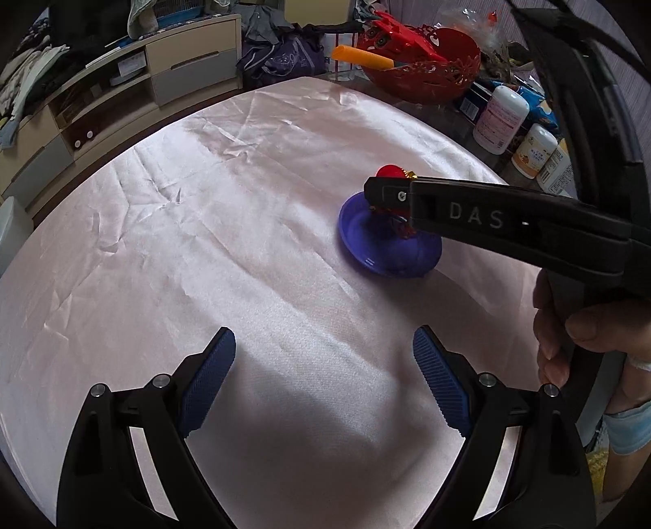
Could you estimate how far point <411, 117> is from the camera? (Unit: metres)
0.252
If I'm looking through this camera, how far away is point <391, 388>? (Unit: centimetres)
13.0
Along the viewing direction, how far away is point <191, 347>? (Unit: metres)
0.127
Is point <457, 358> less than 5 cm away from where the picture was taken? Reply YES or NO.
NO
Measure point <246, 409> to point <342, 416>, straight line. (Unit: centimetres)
5.3
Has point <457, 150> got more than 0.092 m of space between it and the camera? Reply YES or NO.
YES
